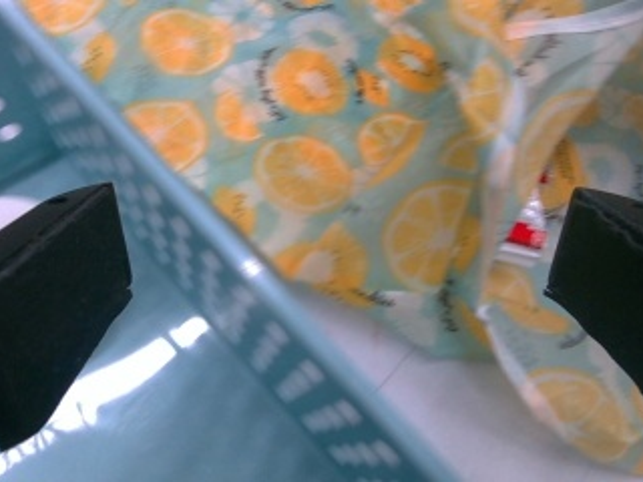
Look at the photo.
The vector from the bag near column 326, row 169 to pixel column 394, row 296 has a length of 83 millimetres.
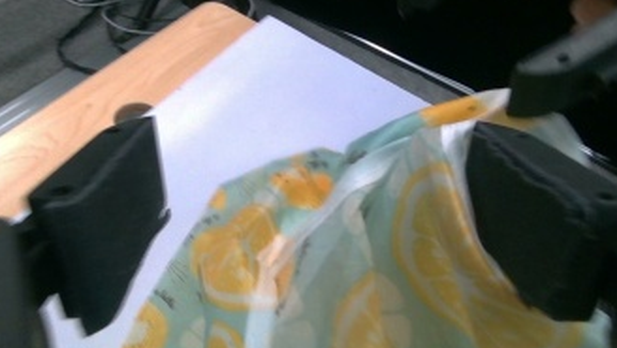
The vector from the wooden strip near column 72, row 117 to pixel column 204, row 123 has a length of 144 millimetres.
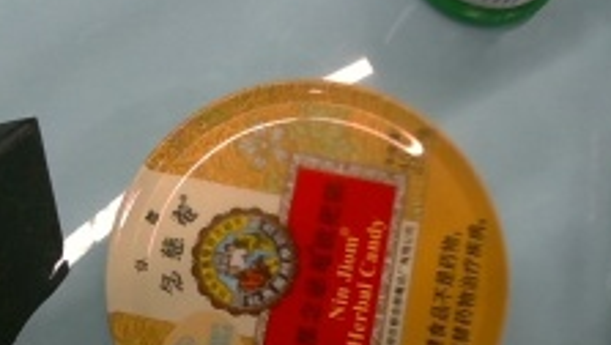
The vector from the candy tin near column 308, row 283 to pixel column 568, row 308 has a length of 63 millimetres.
